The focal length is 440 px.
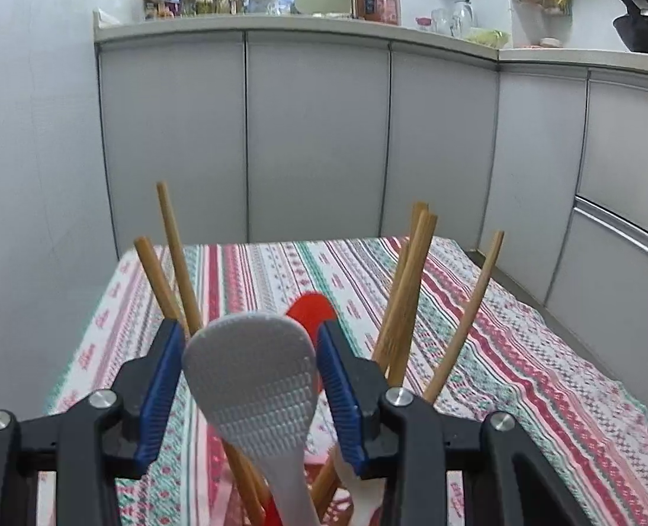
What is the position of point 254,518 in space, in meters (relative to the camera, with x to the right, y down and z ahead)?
(-0.026, 0.126, 0.147)

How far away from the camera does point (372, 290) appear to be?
0.518 meters

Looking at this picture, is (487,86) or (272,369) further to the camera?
(487,86)

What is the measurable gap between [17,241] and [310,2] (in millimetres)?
1177

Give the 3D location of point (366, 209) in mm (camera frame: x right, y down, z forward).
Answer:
(128, -154, 1075)

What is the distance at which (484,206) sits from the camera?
118.2cm

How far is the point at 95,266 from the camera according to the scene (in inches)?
30.36

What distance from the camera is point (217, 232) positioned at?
0.991m

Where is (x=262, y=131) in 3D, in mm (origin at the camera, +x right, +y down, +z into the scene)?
(-152, -340, 900)

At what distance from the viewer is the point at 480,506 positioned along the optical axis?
5.7 cm

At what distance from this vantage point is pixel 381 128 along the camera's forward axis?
976 millimetres

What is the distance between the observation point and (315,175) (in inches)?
38.95

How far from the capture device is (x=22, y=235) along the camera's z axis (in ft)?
1.474

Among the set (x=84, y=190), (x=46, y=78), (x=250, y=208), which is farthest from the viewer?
(x=250, y=208)

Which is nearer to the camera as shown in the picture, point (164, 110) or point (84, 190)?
point (84, 190)

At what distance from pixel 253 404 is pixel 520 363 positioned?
39.3 centimetres

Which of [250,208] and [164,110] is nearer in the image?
[164,110]

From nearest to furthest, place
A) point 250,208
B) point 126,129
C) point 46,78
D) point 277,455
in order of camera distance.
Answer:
point 277,455
point 46,78
point 126,129
point 250,208

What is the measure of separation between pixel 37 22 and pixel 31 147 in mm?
245

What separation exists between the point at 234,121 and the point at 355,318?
0.652 m

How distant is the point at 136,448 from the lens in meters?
0.058

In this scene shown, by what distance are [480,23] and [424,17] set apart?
0.858 ft
